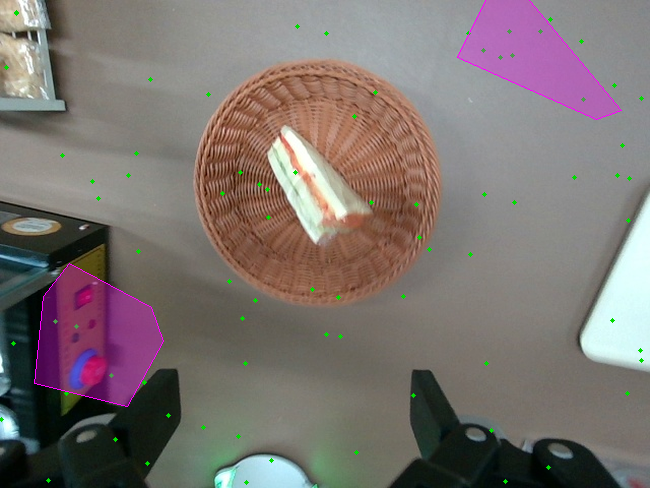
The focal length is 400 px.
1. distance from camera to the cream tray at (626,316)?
About 54.6cm
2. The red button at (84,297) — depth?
About 53.3cm
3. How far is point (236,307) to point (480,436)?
About 52.7cm
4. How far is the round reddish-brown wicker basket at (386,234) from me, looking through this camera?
About 51.9cm
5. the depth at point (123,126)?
About 51.3cm
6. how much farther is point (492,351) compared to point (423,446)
About 45.7cm
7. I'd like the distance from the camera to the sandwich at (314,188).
About 42.0cm
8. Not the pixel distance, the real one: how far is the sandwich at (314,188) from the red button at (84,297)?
About 36.1cm
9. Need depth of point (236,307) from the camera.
About 59.5cm
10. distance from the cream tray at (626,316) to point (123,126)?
About 73.1cm
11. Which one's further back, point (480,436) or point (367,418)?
Point (367,418)
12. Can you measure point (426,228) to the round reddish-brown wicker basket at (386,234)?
About 6.2cm
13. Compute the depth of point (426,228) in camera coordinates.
About 47.2cm
